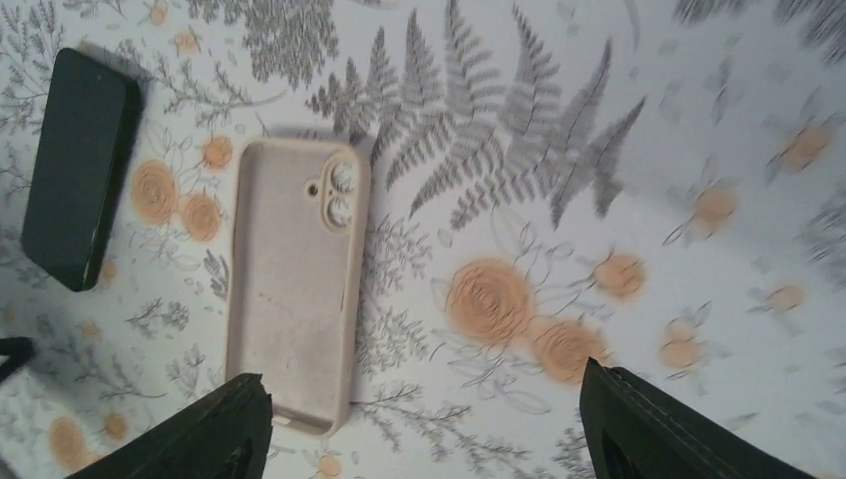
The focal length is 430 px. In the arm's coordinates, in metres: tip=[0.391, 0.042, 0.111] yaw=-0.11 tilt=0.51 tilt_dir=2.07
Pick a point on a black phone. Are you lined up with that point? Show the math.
Black phone: at (92, 112)
Going straight down, the gripper lands at: (506, 310)
Offset right in the picture: about -0.251 m
Offset up in the picture: about 0.111 m
Picture right, in the arm's axes = (cos(yaw), sin(yaw)) = (cos(-0.11), sin(-0.11)) = (0.994, -0.110)
Picture up, in the arm's axes = (-sin(yaw), cos(yaw)) = (0.110, 0.994)
Move = offset right * picture right + offset up * picture up = -0.251 * (0.994, -0.110) + 0.111 * (0.110, 0.994) = (-0.237, 0.138) m
Goal = tip + move = (0.391, 0.042) + (-0.237, 0.138) = (0.154, 0.180) m
Length of the move = sqrt((-0.237)^2 + 0.138^2) = 0.274 m
Lined up (within 0.02 m)? 0.274 >= 0.02, so no
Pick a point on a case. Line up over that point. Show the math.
Case: at (297, 249)
Going straight down, the gripper lands at: (506, 310)
Offset right in the picture: about -0.111 m
Offset up in the picture: about 0.027 m
Picture right, in the arm's axes = (cos(yaw), sin(yaw)) = (cos(-0.11), sin(-0.11)) = (0.994, -0.110)
Picture up, in the arm's axes = (-sin(yaw), cos(yaw)) = (0.110, 0.994)
Move = offset right * picture right + offset up * picture up = -0.111 * (0.994, -0.110) + 0.027 * (0.110, 0.994) = (-0.107, 0.039) m
Goal = tip + move = (0.391, 0.042) + (-0.107, 0.039) = (0.284, 0.081) m
Length of the move = sqrt((-0.107)^2 + 0.039^2) = 0.114 m
Lined up to begin with (within 0.02 m)? 0.114 >= 0.02, so no
